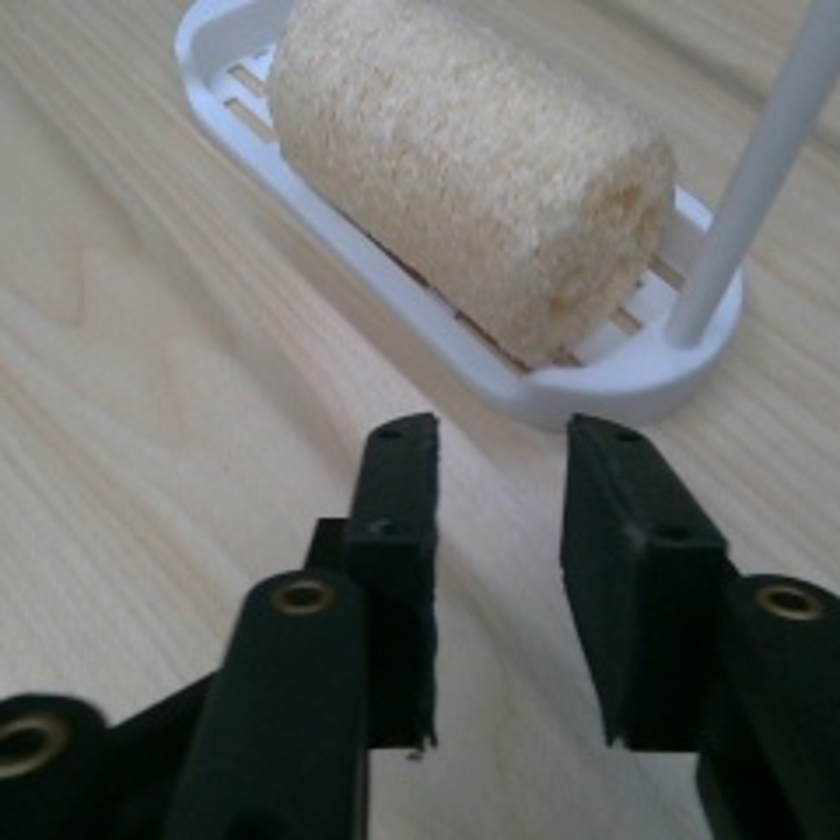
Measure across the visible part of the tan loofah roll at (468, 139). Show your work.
Real span: about 4.6 cm
Edges: (383, 242), (536, 59)
Span in pixels = sqrt((536 - 383)^2 + (242 - 59)^2) = 239 px
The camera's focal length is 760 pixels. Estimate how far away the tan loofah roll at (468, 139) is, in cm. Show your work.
Distance = focal length * real span / span in pixels = 760 * 4.6 / 239 = 14.6 cm
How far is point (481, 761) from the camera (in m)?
0.130
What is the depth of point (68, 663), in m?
0.137
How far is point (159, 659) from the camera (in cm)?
13.8
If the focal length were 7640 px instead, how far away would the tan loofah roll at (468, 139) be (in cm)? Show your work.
Distance = focal length * real span / span in pixels = 7640 * 4.6 / 239 = 147.0 cm
